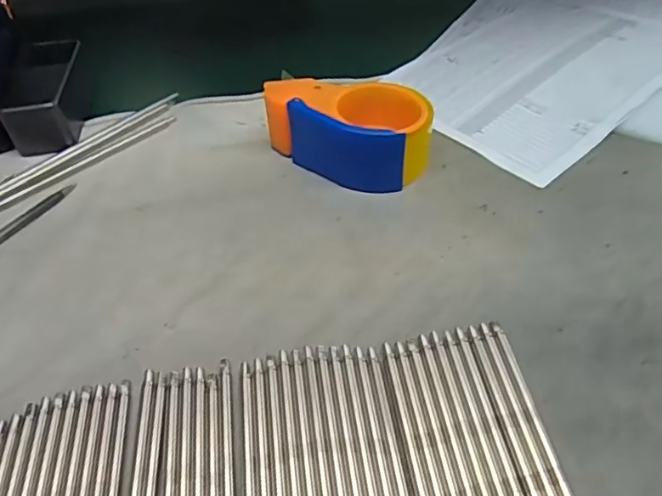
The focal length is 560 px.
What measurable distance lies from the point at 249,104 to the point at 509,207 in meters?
0.27

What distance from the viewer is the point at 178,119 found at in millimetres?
553

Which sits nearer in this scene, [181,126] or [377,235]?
[377,235]

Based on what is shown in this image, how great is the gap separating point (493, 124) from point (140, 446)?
38.9cm

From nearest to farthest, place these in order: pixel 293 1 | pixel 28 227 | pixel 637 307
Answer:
pixel 637 307 → pixel 28 227 → pixel 293 1

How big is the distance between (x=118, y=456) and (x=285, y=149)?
0.28m

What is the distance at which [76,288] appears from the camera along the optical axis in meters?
0.42

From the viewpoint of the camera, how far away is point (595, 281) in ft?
1.22

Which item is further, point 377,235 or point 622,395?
point 377,235

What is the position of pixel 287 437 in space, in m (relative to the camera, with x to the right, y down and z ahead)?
(-0.024, 0.108, 0.316)

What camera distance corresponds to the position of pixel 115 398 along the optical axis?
0.35 m

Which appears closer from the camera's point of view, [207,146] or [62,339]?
[62,339]

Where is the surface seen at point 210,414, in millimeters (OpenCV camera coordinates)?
(-71, 99, 333)

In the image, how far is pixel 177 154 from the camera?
1.687ft

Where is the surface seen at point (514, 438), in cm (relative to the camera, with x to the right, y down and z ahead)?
(10.1, 10.5, 30.2)

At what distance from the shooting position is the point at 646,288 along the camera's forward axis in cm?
36.6

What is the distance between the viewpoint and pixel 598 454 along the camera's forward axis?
29.8 cm

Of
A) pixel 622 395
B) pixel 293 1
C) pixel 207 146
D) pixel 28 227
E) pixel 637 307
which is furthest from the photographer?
pixel 293 1

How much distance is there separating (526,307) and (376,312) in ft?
0.33

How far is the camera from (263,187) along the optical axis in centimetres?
47.2

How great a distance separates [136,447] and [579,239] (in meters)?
0.33

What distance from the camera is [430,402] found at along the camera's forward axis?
323 millimetres

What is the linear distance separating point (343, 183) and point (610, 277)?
21.8 cm
